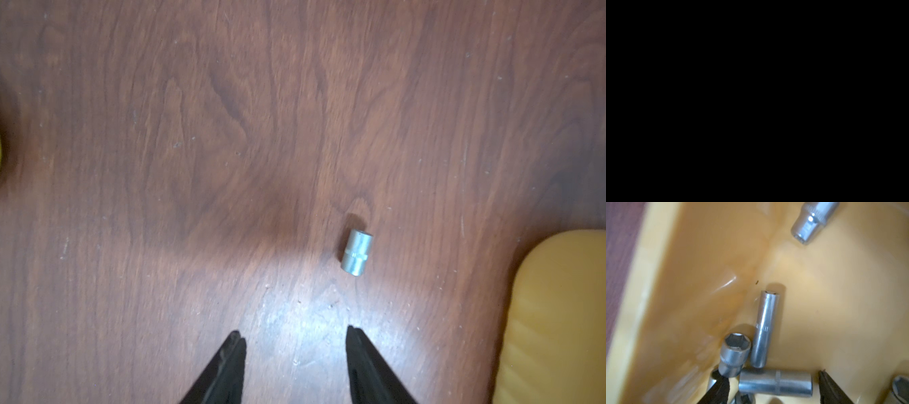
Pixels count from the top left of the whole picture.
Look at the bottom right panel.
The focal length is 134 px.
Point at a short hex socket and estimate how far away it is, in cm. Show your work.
Pixel: (735, 355)
Opposite edges: (720, 351), (747, 359)
Size in the image = √((747 - 720)² + (359 - 351)²) = 28 px
Actual size ≈ 1.7 cm
Depth = focal length · actual size / size in the image = 134 · 1.7 / 28 = 8.1 cm
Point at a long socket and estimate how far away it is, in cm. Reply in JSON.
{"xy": [775, 382], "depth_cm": 8.8}
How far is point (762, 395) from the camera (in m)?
0.10
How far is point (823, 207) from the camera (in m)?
0.07
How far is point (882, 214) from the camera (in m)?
0.07
